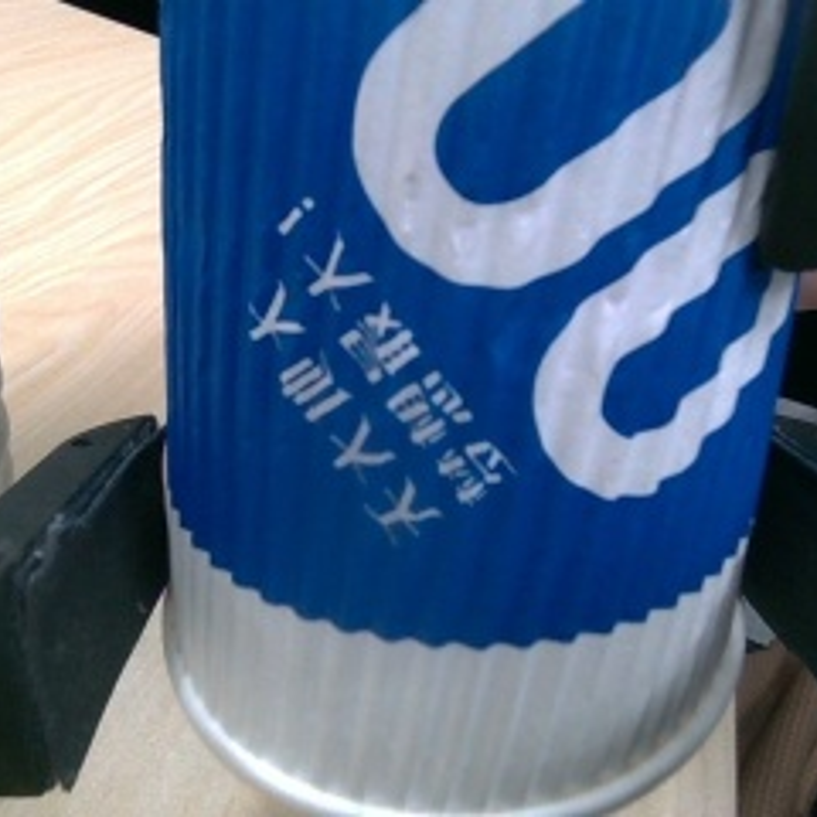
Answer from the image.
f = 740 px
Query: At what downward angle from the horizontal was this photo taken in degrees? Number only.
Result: 38
